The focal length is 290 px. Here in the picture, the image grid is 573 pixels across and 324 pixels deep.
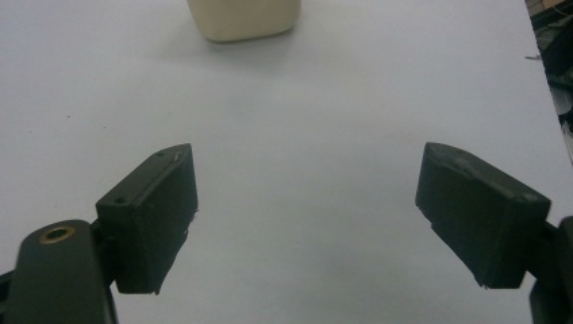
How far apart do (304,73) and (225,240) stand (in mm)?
129

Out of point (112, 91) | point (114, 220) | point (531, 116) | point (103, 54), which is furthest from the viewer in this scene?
point (103, 54)

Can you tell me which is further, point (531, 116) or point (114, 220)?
point (531, 116)

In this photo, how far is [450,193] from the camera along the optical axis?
0.08 metres

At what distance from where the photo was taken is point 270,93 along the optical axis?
20.3 centimetres

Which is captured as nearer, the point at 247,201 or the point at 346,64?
the point at 247,201

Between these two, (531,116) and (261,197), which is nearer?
(261,197)

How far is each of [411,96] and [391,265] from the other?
0.11 m

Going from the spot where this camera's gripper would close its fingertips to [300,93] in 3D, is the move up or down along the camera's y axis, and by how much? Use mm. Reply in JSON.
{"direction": "up", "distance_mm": 53}

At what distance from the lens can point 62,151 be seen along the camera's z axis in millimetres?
184

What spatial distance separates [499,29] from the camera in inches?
9.04

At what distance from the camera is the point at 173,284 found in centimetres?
14.0

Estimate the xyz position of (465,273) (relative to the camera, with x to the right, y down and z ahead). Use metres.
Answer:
(0.085, 0.053, 0.138)

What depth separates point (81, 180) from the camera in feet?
0.56

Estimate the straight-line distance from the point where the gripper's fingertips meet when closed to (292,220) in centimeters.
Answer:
4.9

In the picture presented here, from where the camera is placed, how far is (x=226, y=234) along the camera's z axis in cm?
15.2

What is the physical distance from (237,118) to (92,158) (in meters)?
0.09

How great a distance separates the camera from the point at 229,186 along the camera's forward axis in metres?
0.17

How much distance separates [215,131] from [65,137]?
0.10m

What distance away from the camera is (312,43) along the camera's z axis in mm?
229

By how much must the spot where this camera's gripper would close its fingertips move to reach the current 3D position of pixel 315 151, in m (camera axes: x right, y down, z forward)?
(0.009, -0.012, 0.064)

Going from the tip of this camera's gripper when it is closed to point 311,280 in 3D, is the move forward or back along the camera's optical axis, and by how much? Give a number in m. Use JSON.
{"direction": "forward", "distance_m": 0.026}

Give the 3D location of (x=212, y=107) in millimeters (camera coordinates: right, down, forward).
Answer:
(-49, -37, 198)

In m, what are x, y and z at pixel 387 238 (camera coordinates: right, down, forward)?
(0.051, 0.039, 0.147)

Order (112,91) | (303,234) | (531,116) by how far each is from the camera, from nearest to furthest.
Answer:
(303,234) < (531,116) < (112,91)

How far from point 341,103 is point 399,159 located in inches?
2.12

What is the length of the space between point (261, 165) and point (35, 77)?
0.635 feet
